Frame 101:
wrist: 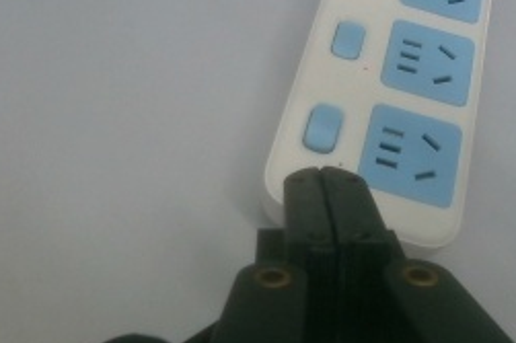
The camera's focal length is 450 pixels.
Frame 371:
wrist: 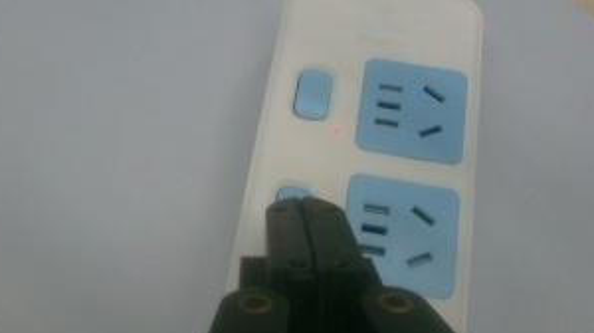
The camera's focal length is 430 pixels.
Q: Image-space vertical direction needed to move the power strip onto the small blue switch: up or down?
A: up
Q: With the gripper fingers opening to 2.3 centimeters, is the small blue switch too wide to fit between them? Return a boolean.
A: false
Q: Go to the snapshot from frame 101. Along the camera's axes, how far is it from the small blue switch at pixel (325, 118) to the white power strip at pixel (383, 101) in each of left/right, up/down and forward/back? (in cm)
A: 2.3 centimeters to the right, then 0.7 centimeters up, then 0.6 centimeters forward
